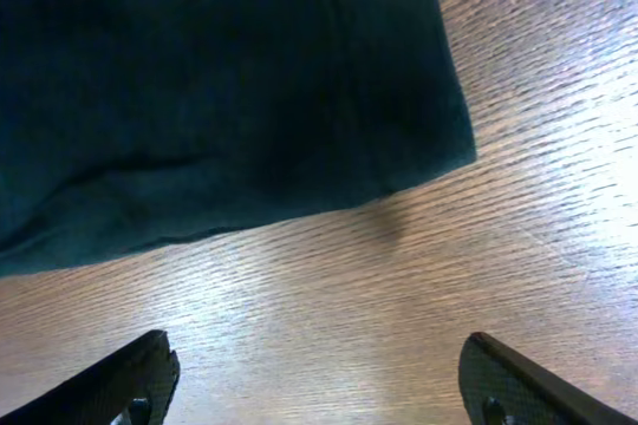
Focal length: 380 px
Which way should you move, and how far in each direction, so you point directly at the black fabric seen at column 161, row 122? -> left by 44 mm; up by 49 mm
In gripper-forward terms, how far away is the black fabric from the tips? -> about 37 mm
